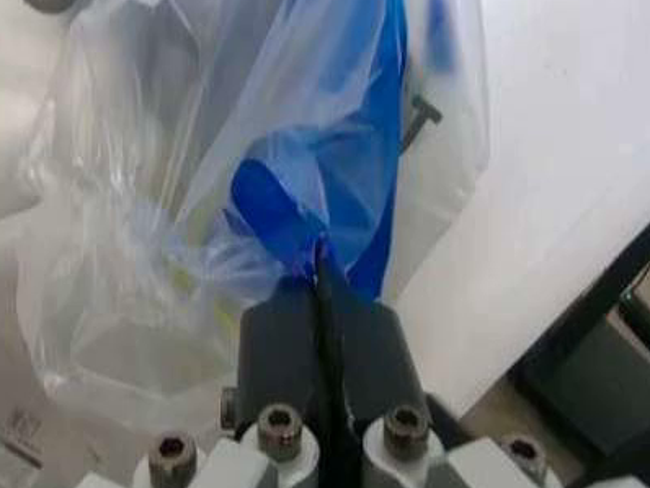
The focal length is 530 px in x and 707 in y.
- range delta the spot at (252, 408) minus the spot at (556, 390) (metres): -0.976
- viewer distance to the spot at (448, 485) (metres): 0.076
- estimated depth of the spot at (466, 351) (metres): 0.602
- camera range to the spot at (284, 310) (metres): 0.123
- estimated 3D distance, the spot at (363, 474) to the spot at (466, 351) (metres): 0.538
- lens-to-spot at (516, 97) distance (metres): 0.390
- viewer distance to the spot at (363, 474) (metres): 0.089
